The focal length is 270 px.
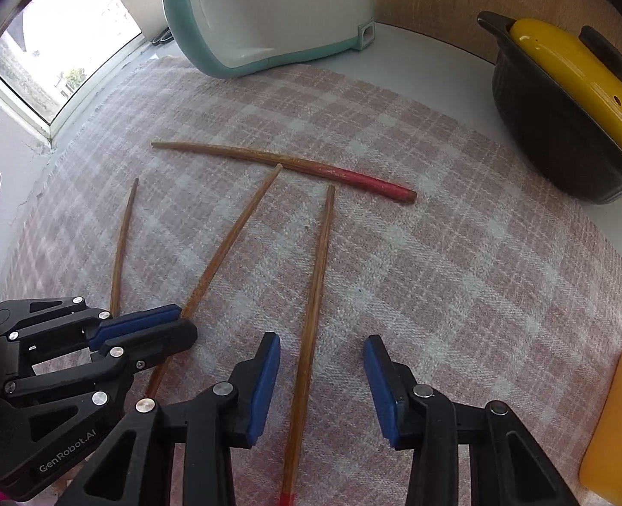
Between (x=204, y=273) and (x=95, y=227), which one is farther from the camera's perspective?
(x=95, y=227)

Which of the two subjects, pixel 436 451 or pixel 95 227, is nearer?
pixel 436 451

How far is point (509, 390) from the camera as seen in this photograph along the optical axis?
0.099m

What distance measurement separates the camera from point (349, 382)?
4.60 inches

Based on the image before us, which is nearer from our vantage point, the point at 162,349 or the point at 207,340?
the point at 162,349

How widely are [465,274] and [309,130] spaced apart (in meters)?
0.134

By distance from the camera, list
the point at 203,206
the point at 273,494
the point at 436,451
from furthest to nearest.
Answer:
the point at 203,206, the point at 273,494, the point at 436,451

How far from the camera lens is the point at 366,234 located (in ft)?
0.455

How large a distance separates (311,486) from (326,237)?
13.8 cm

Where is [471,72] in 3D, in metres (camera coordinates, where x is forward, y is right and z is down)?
(0.178, 0.153, -0.181)

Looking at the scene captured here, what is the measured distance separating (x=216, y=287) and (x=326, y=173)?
9.1cm

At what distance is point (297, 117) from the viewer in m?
0.173

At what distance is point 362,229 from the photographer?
0.140m

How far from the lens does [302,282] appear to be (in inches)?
5.36

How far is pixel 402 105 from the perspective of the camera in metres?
0.165

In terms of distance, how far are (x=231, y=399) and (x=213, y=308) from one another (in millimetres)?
77

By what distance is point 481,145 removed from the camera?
146 mm

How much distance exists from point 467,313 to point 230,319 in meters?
0.127

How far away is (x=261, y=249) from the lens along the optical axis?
0.478 feet

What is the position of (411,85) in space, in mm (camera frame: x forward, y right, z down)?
(175, 81, -139)

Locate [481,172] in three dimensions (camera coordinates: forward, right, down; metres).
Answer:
(0.140, 0.110, -0.054)

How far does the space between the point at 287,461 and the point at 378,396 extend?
0.238ft

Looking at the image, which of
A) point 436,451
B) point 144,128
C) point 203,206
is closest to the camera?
point 436,451
